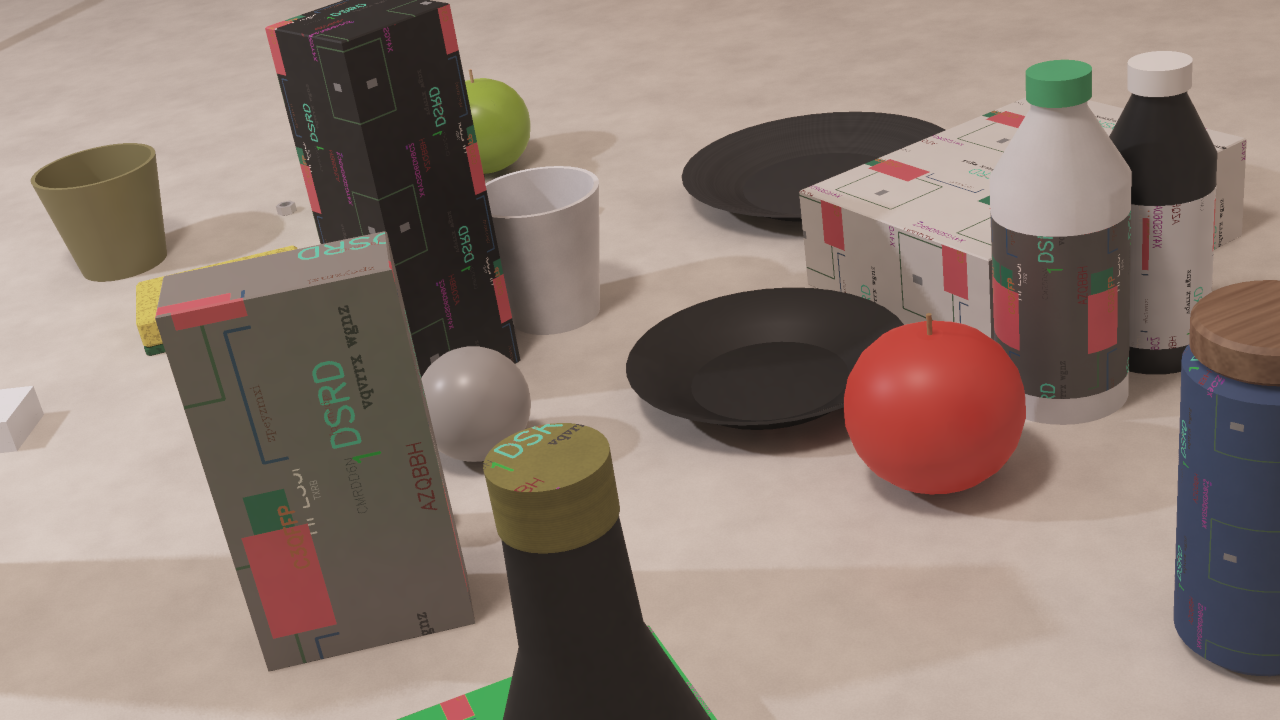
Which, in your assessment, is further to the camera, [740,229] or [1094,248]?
[740,229]

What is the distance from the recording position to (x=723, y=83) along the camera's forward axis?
1.310 metres

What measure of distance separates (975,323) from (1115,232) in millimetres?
119

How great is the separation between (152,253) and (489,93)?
27.4 centimetres

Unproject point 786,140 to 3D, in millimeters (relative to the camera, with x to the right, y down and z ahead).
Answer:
(109, -163, 1137)

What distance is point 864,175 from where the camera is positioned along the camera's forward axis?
0.922m

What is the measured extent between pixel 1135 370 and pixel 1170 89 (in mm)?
150

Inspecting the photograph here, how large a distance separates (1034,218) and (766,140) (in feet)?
1.436

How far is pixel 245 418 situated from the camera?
2.042 feet

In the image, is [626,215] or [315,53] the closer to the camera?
[315,53]

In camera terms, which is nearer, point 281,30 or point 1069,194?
point 1069,194

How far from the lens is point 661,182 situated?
1.129m

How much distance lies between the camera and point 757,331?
883 millimetres

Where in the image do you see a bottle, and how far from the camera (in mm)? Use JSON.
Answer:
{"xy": [1063, 252], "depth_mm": 722}

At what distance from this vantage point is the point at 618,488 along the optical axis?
2.532ft

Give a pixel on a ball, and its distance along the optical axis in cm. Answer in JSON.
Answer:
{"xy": [475, 401], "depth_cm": 77.7}

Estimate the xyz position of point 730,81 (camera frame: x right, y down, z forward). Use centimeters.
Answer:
(7.7, -23.8, 131.2)

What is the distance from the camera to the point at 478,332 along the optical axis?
87.9 centimetres

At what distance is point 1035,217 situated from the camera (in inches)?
28.31
